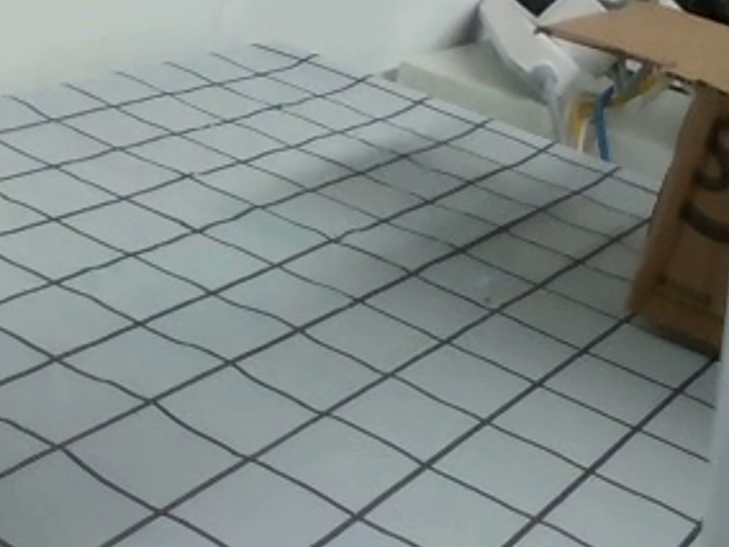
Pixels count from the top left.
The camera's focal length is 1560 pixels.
**Question:** camera to point (630, 52) distance pls
**Answer:** Approximately 67.0 centimetres.

**Question:** How much further away from here is point (478, 306) than point (540, 442)?
**Answer:** by 11.3 centimetres

**Question:** Tell me the distance between the camera and point (386, 435).
**Answer:** That's 53.2 centimetres.

